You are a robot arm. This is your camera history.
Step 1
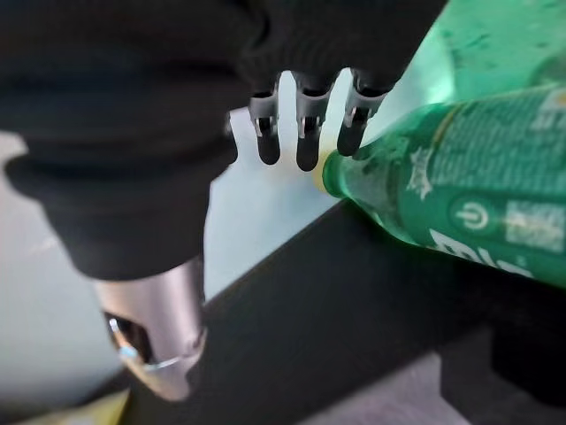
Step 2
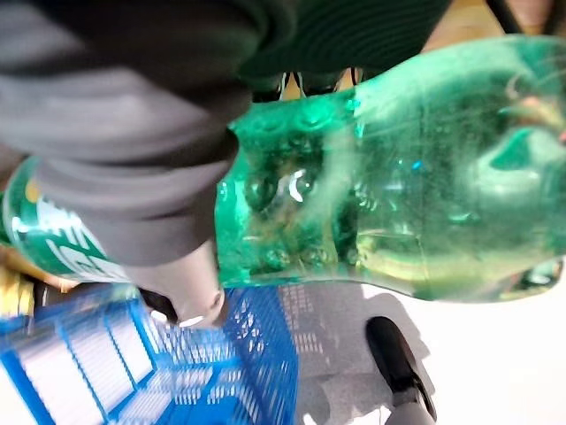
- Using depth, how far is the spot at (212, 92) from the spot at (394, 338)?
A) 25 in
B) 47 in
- A) 25 in
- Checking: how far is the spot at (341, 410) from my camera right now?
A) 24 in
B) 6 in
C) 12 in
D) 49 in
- A) 24 in
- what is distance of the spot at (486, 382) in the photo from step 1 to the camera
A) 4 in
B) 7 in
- A) 4 in
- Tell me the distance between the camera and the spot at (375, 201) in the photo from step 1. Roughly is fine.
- 6 in.
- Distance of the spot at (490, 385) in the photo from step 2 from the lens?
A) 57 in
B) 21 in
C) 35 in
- B) 21 in
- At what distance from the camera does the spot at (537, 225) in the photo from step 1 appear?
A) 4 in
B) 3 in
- B) 3 in
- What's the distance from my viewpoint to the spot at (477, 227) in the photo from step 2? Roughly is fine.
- 3 in.
